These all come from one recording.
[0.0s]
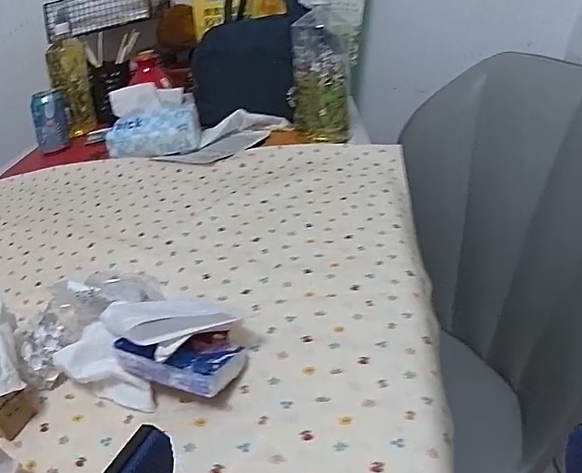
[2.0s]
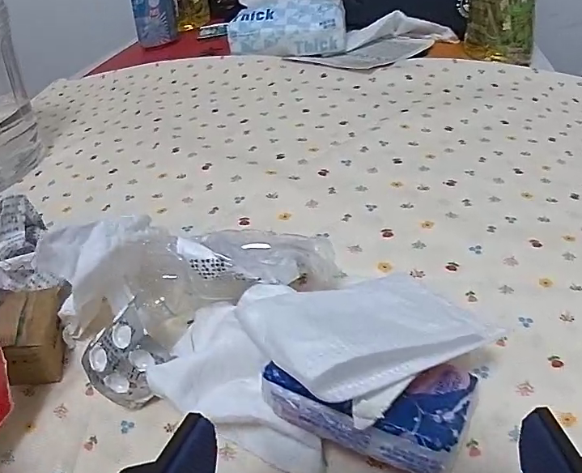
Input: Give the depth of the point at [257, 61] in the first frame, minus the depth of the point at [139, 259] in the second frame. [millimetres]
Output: 558
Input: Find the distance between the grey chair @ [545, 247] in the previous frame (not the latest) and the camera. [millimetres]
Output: 617
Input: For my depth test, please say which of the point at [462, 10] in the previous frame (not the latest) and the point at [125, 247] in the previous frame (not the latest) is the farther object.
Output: point at [462, 10] in the previous frame (not the latest)
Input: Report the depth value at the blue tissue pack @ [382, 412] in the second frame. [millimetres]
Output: 150
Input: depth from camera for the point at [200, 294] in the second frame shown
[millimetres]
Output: 213
